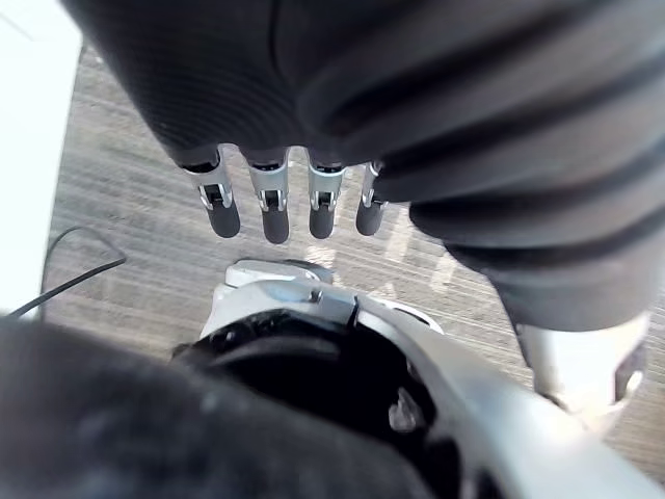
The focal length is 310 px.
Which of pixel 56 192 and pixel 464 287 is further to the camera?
pixel 464 287

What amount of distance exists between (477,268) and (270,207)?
11.6 cm

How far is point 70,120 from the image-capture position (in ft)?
1.791

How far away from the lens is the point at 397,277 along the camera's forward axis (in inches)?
27.59

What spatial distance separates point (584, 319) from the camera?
0.257 feet

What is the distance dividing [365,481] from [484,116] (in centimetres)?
5.7

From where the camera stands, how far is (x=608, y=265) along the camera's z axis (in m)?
0.062

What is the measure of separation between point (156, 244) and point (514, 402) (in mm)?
656

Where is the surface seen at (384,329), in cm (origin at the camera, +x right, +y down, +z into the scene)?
(1.4, 2.2, 9.7)

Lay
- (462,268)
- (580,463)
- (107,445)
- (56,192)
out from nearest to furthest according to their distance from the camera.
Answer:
(107,445)
(580,463)
(56,192)
(462,268)

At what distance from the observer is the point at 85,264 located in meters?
0.580

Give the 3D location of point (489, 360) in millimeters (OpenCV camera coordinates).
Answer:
(361, 245, 765)

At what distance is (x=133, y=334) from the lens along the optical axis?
0.623m

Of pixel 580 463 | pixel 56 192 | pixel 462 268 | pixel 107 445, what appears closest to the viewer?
pixel 107 445

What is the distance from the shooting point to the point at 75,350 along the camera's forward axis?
3.9 centimetres

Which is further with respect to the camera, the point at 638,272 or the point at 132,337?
the point at 132,337

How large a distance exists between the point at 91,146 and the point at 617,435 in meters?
1.398

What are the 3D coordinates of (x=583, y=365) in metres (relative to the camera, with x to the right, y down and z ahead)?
(0.069, 0.030, 0.090)

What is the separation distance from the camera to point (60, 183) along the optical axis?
55.2cm

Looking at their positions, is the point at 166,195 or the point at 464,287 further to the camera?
the point at 464,287

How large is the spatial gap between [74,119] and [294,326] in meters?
0.703

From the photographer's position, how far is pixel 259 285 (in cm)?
15.6

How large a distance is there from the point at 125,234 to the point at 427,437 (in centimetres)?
66.7
